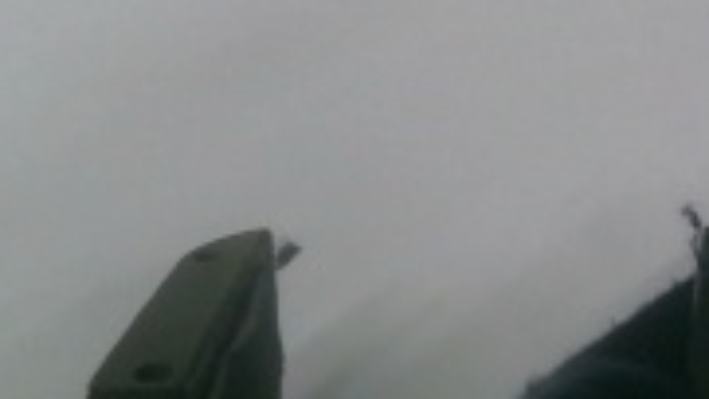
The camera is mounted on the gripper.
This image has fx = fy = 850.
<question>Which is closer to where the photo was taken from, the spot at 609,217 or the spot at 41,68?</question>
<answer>spot at 609,217</answer>
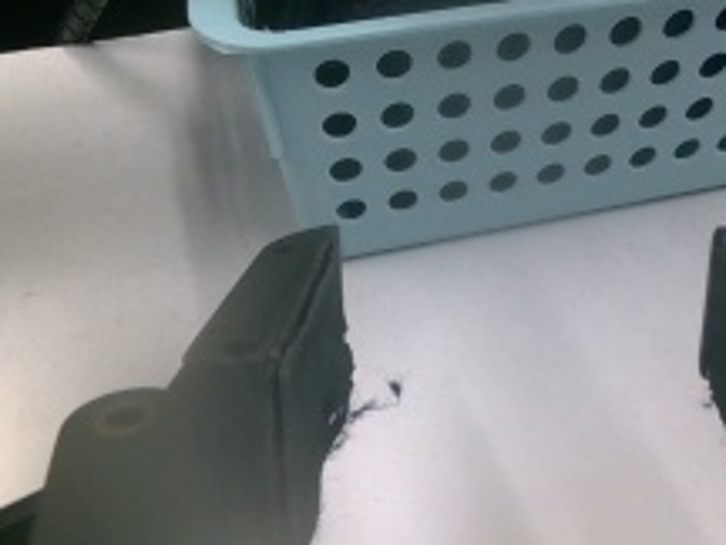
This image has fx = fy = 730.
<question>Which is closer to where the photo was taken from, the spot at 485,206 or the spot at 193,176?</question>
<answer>spot at 485,206</answer>
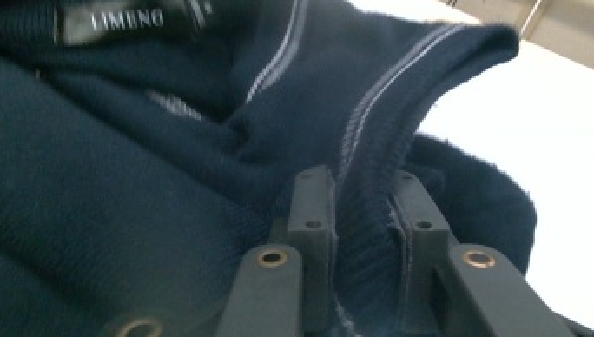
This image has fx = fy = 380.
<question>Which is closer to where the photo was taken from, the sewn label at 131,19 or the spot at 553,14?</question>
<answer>sewn label at 131,19</answer>
